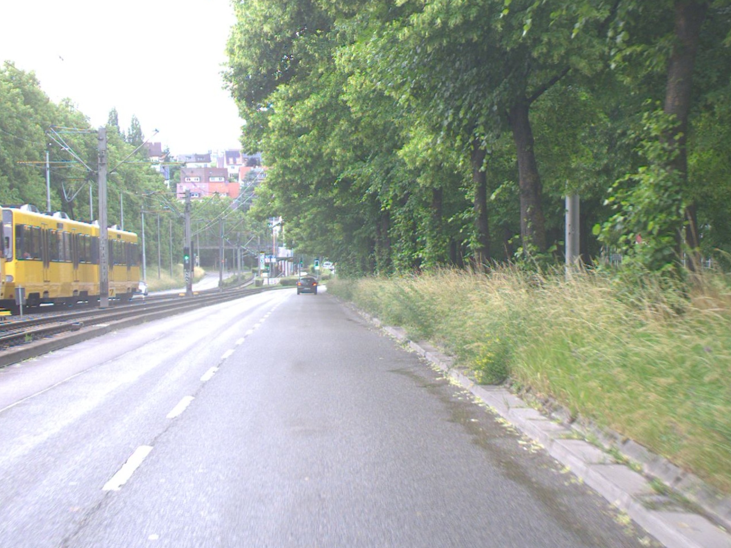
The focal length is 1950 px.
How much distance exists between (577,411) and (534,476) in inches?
149

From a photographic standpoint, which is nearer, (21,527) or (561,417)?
(21,527)

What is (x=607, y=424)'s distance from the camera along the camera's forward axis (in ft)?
50.9

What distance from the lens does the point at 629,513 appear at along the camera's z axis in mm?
11683

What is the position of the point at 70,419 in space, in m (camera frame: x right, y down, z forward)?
(-2.78, 1.37, 18.36)

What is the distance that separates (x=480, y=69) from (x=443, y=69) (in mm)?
651

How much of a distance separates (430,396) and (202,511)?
32.9ft

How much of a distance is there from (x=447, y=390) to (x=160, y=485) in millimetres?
9452

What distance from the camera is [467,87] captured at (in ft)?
98.4

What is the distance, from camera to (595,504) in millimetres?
12115

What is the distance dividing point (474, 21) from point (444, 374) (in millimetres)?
4644

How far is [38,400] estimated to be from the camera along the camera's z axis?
20.8m

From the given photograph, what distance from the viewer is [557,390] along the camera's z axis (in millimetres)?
18760

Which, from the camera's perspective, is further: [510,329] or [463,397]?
[510,329]

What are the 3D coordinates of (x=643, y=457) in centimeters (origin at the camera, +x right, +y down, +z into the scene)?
(190, 125, 1338)

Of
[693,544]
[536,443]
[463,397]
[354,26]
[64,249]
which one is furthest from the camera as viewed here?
[64,249]

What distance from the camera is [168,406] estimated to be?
20.1 metres

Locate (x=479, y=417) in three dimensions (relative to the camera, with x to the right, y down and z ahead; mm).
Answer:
(1085, 1356, 18564)

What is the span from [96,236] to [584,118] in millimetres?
40653

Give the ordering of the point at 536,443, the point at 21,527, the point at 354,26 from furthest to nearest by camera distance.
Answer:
the point at 354,26
the point at 536,443
the point at 21,527

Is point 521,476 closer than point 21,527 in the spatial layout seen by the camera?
No

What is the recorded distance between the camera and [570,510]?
465 inches

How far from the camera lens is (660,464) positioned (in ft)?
42.0
